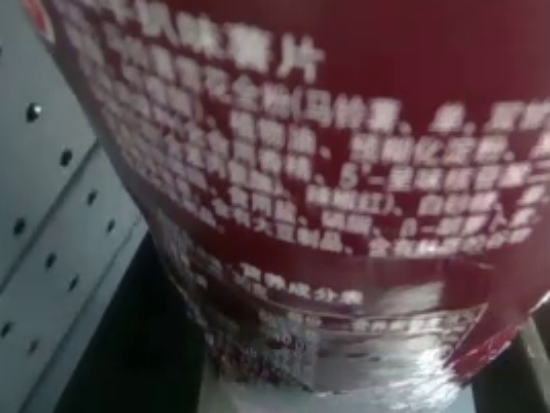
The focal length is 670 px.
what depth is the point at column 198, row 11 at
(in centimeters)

3.7cm

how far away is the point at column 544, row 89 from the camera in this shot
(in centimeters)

3.9cm

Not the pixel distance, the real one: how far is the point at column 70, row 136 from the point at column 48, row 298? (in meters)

0.058m

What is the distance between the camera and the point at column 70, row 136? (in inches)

7.7in

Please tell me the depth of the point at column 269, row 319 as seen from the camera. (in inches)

2.6in

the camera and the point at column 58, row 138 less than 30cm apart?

yes

